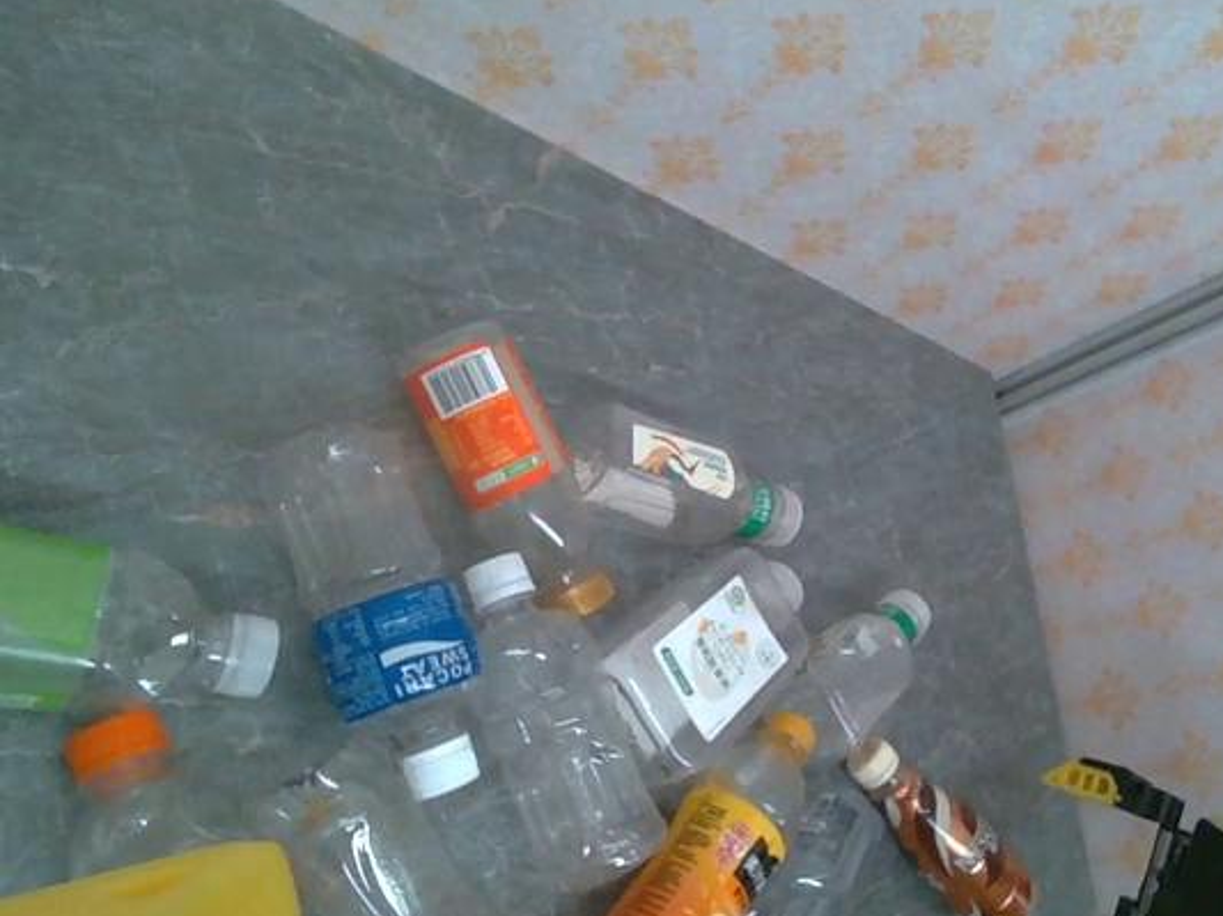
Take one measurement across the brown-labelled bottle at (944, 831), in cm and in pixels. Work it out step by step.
Actual size ≈ 5.2 cm
Edges: (913, 859), (970, 808)
Size in the image = √((970 - 913)² + (859 - 808)²) = 76 px
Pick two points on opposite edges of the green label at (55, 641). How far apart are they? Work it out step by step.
Actual size ≈ 6.0 cm
Edges: (55, 538), (55, 708)
Size in the image = 708 - 538 = 170 px
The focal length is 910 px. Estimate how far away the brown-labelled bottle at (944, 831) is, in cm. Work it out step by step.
Distance = focal length · actual size / size in the image = 910 · 5.2 / 76 = 62.3 cm
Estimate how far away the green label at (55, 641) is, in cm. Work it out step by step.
Distance = focal length · actual size / size in the image = 910 · 6.0 / 170 = 32.1 cm
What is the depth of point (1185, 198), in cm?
73.1
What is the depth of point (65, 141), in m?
0.403
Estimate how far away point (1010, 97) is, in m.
0.621
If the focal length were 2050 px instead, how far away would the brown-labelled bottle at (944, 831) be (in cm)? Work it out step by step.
Distance = focal length · actual size / size in the image = 2050 · 5.2 / 76 = 140.3 cm
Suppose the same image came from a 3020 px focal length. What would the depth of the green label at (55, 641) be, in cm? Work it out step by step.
Distance = focal length · actual size / size in the image = 3020 · 6.0 / 170 = 106.6 cm
